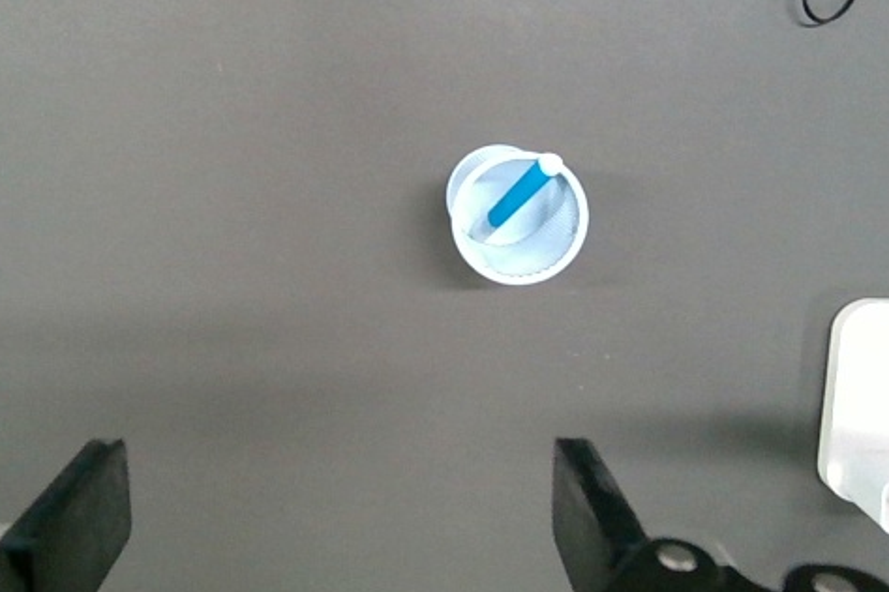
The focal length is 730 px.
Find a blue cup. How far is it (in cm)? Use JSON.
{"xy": [557, 248], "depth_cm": 50.6}
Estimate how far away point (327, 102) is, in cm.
57.4
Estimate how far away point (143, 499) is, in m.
0.63
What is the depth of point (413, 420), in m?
0.61
